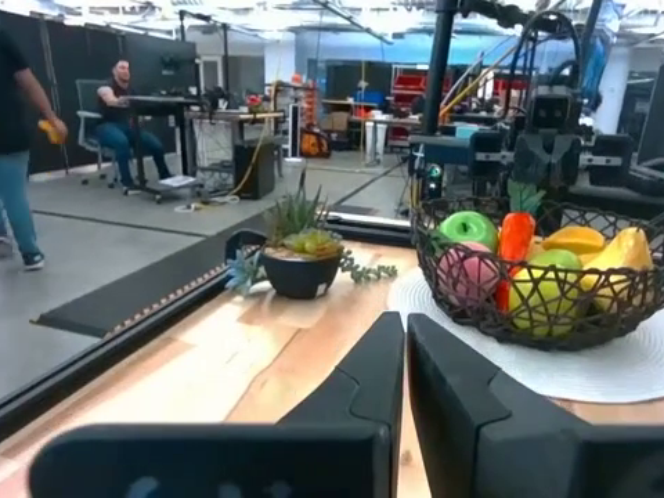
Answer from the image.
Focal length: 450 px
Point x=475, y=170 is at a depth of 58.1 centimeters.
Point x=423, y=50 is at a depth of 491.5 centimeters.
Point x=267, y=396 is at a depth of 36.4 centimeters.
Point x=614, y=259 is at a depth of 40.0 centimeters.
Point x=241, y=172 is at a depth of 409.6 centimeters.
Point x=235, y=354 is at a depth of 41.8 centimeters.
